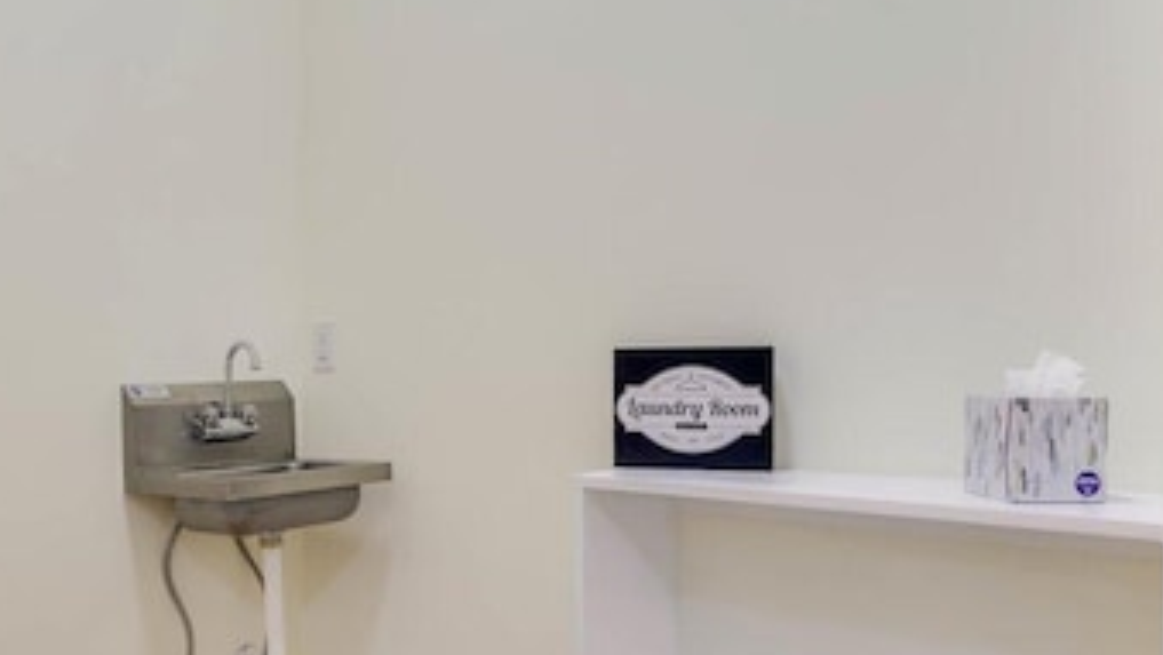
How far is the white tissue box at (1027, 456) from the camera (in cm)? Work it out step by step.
Opposite edges: (963, 451), (1107, 451)
Physical span ~ 17.2 cm
Apparent span = 1107 - 963 = 144 px
Focal length ~ 970 px
Distance from the camera = focal length * physical span / apparent span = 970 * 17.2 / 144 = 115.9 cm
